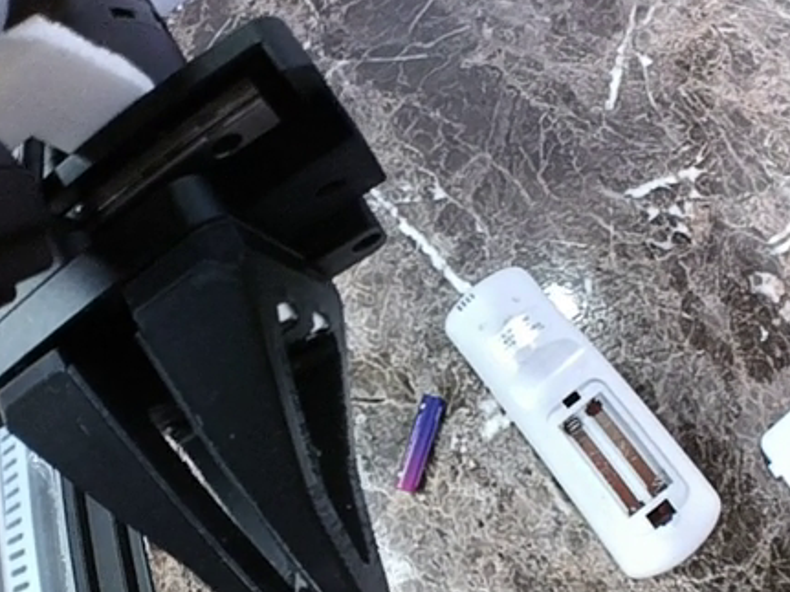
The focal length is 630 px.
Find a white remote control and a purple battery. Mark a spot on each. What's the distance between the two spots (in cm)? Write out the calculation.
White remote control: pixel (646, 499), depth ≈ 20.4 cm
Purple battery: pixel (429, 411), depth ≈ 26.5 cm
Difference across the image ≈ 7.7 cm
Depth difference = 26.5 - 20.4 = 6.1 cm
Straight-line distance = sqrt(difference across the image^2 + depth difference^2) = sqrt(7.7^2 + 6.1^2) = 9.8 cm
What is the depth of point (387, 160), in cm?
33.6
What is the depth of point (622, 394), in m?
0.22
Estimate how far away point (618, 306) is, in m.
0.25
